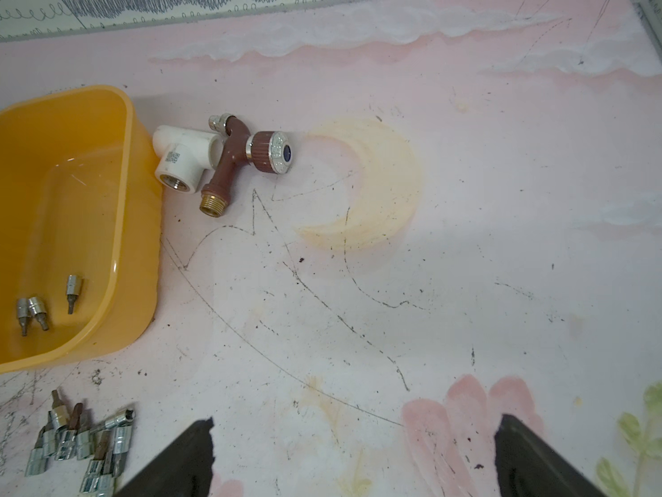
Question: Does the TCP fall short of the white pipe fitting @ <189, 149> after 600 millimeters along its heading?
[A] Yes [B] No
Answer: B

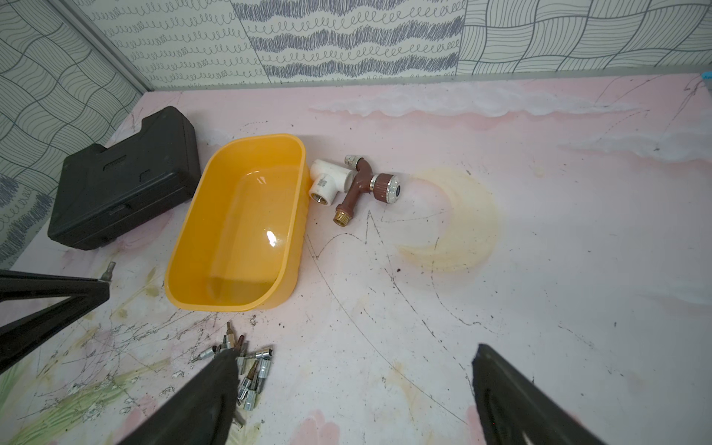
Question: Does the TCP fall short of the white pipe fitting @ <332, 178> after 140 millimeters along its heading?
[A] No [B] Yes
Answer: B

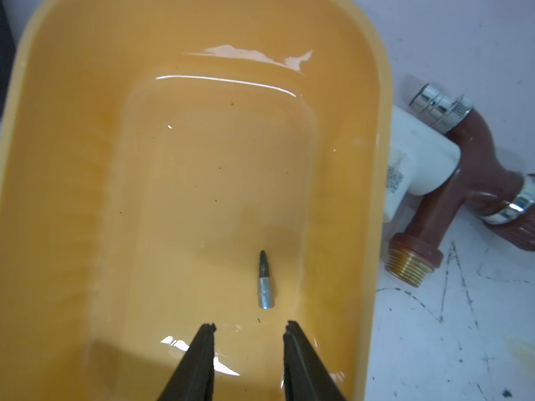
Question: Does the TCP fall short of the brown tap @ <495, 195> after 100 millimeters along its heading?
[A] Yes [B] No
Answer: B

